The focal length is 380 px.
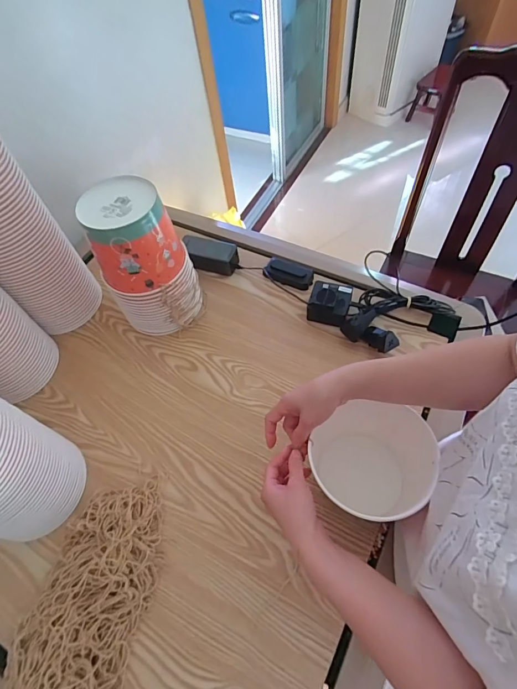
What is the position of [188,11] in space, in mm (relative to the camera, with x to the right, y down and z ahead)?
(-206, -979, 1115)

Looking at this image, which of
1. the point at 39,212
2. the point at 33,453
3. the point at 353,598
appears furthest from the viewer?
the point at 39,212

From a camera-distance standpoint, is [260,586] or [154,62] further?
[154,62]

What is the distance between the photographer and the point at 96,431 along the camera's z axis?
2.216 feet

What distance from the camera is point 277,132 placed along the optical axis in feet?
6.862

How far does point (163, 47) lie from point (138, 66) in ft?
0.340

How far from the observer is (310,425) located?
0.483m

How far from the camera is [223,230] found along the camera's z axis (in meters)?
0.936

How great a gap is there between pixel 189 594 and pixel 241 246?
2.249 ft

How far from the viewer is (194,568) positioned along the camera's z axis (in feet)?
1.792

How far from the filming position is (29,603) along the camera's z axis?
537 mm

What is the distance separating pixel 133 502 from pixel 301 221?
74.45 inches

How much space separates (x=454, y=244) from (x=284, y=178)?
128.8 centimetres

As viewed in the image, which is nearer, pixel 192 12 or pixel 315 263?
pixel 315 263

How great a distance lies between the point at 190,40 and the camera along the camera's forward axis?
116.4 centimetres

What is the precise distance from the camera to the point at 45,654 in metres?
0.463

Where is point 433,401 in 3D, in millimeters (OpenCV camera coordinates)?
(214, 70, 464)

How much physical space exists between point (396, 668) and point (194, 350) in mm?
555

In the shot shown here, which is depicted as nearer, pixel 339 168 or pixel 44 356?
pixel 44 356

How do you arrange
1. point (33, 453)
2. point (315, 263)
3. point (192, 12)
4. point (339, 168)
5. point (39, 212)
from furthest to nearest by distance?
point (339, 168) → point (192, 12) → point (315, 263) → point (39, 212) → point (33, 453)

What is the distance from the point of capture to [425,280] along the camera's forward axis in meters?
1.302

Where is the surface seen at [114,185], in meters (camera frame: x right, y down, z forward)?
(-0.236, -0.261, 0.623)

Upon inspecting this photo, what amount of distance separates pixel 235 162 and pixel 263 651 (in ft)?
7.951
